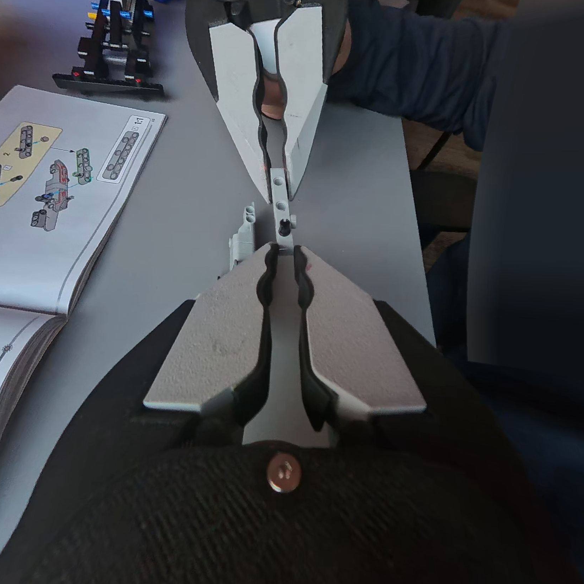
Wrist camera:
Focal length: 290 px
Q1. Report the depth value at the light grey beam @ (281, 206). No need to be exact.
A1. roughly 15 centimetres

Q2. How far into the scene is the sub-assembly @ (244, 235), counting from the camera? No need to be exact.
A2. roughly 19 centimetres

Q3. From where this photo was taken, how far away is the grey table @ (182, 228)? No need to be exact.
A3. roughly 21 centimetres

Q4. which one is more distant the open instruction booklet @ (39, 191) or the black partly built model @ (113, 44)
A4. the black partly built model

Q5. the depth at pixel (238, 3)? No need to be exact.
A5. roughly 15 centimetres

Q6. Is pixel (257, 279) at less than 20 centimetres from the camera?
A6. yes

